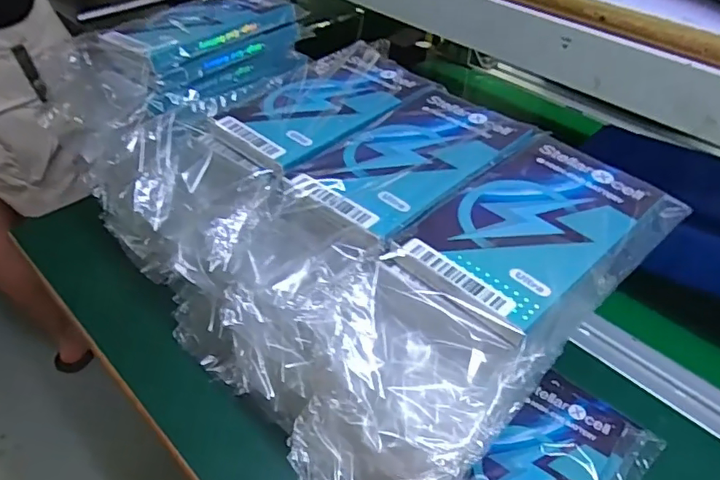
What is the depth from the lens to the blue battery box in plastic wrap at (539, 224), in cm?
26.8
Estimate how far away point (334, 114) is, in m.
0.339
